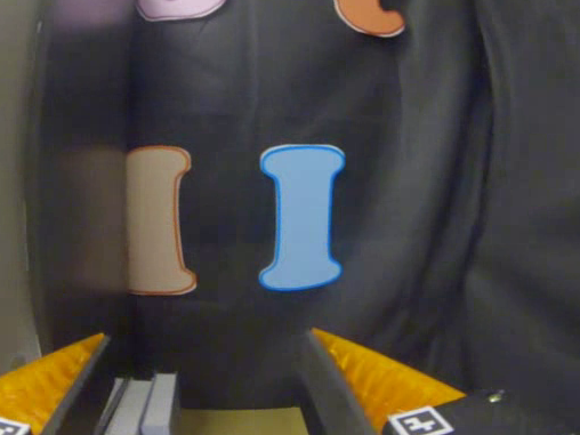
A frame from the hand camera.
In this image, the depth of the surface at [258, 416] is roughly 29.0 inches.
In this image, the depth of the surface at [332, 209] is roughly 27.8 inches.
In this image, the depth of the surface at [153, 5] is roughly 22.6 inches.
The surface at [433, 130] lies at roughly 27.5 inches from the camera.
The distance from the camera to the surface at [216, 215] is 26.2 inches.
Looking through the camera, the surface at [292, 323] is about 29.0 inches away.
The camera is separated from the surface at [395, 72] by 27.1 inches.
